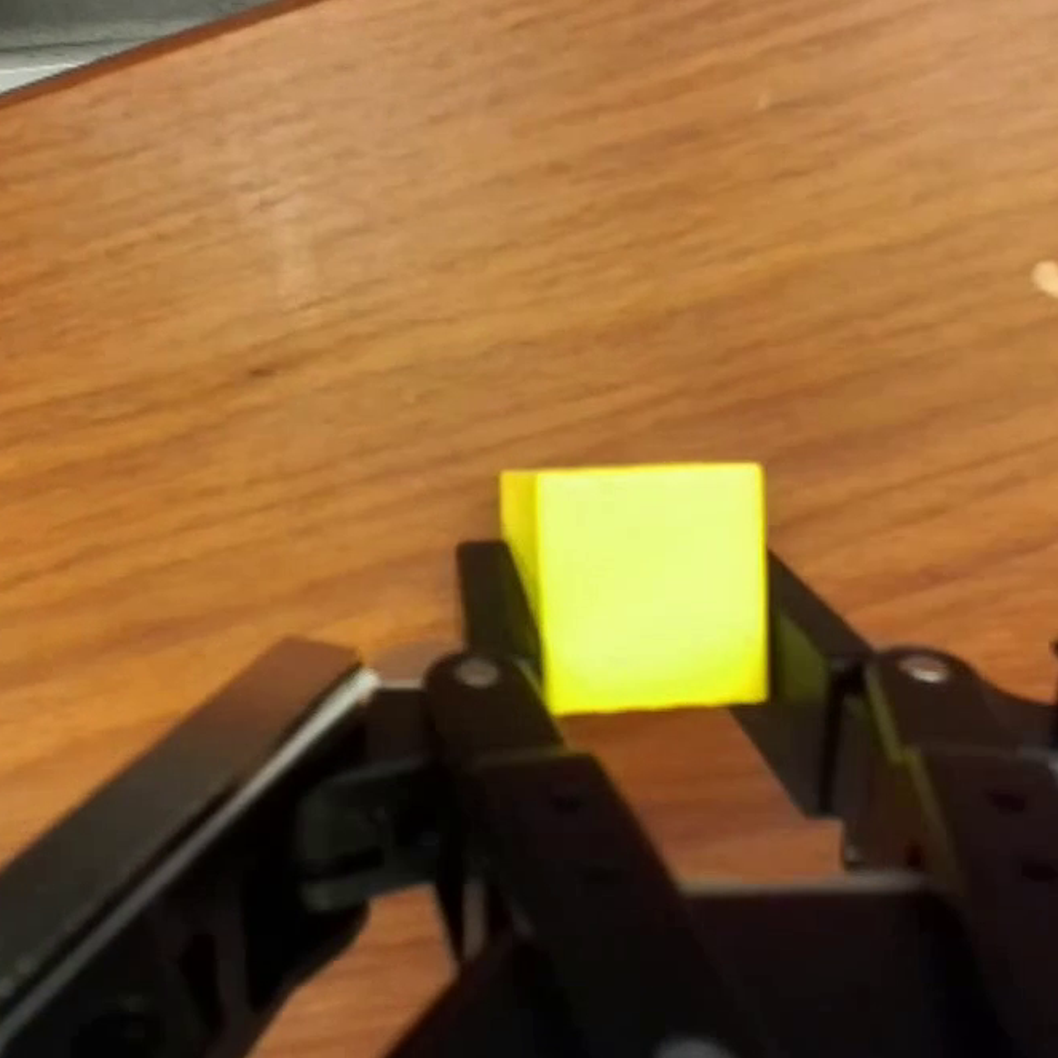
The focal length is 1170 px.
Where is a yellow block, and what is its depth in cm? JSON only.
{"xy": [637, 538], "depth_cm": 15.1}
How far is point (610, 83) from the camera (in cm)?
18.6
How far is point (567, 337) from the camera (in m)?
0.187
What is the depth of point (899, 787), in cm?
11.2
